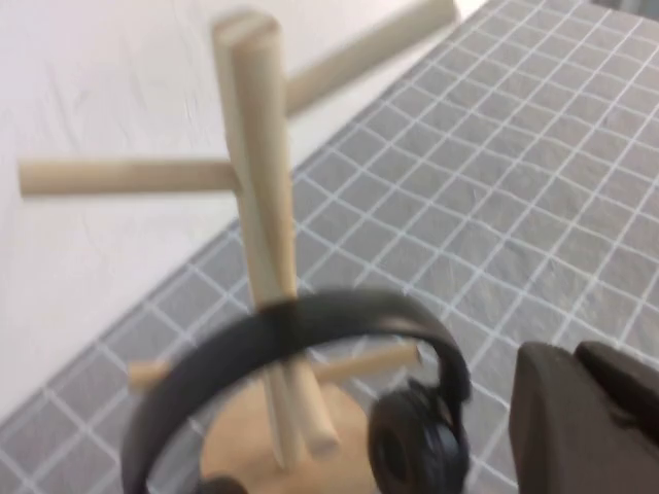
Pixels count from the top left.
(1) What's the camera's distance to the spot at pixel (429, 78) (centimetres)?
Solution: 68.4 cm from the camera.
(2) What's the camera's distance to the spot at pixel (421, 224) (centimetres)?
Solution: 54.2 cm from the camera.
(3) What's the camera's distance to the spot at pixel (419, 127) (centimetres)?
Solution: 63.1 cm from the camera.
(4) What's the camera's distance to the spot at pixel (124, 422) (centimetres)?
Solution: 43.0 cm from the camera.
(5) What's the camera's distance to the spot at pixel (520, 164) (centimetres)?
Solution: 58.6 cm from the camera.
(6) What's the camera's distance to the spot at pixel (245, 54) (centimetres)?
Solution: 18.6 cm from the camera.
